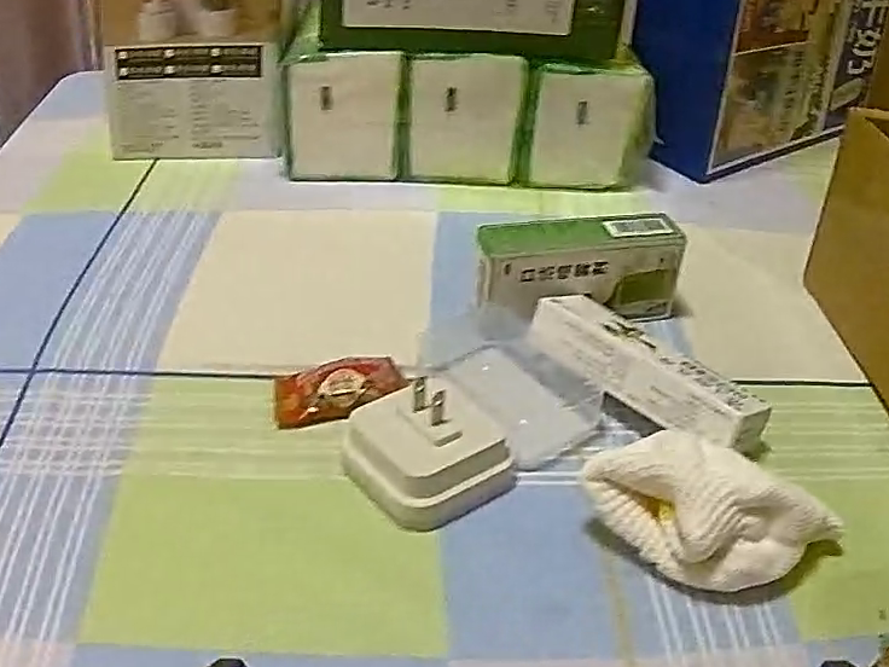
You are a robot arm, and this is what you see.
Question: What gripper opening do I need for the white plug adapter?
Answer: Probably around 2.6 inches.

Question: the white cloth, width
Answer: I'd estimate 2.3 inches.

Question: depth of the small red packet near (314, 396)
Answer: Roughly 17.2 inches from the viewpoint.

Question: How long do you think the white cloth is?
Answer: Estimated 3.8 inches.

